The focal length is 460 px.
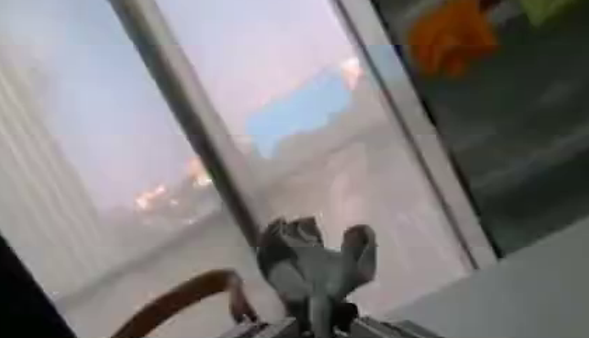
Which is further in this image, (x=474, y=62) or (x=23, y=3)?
(x=23, y=3)

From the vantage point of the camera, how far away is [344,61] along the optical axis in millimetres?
1716

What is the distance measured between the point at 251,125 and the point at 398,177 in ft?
1.958

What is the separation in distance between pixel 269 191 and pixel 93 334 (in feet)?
3.417

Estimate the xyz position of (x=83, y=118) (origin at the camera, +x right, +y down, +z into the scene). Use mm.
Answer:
(-856, -203, 1879)

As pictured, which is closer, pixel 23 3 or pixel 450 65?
pixel 450 65

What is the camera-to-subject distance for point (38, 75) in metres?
1.872

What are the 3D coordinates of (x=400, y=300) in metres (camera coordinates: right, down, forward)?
(0.421, 0.526, 1.816)

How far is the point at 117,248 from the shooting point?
1.944 metres

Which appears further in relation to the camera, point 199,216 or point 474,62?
point 199,216

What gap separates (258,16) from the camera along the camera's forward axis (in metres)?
1.738

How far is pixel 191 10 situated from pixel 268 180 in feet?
2.301

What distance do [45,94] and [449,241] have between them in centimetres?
171.0

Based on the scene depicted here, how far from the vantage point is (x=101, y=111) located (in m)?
1.869

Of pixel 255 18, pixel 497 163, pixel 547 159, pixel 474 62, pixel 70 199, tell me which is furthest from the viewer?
pixel 70 199

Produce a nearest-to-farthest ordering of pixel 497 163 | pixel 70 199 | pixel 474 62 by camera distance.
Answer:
pixel 497 163
pixel 474 62
pixel 70 199

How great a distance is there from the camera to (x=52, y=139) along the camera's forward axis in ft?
6.246

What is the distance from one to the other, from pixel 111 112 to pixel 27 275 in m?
1.320

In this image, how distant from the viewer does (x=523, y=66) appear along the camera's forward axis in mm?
1450

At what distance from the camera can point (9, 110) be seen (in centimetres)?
190.4

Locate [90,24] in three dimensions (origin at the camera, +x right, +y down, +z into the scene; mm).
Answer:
(-793, -559, 1822)

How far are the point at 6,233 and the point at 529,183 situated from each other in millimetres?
2078

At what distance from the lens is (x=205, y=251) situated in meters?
1.908
